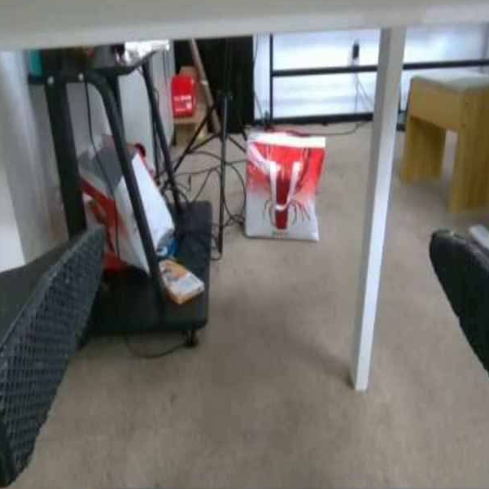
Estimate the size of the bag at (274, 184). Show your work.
True size ≈ 26.2 cm
Edge pixels: (247, 183), (317, 187)
Apparent size = √((317 - 247)² + (187 - 183)²) = 70 px
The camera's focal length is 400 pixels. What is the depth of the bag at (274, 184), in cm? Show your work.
Depth = focal length × true size / apparent size = 400 × 26.2 / 70 = 149.7 cm
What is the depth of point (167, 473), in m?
0.809
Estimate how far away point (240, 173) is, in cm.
208.6
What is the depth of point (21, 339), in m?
0.072
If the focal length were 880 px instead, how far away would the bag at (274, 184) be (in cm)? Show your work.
Depth = focal length × true size / apparent size = 880 × 26.2 / 70 = 329.4 cm
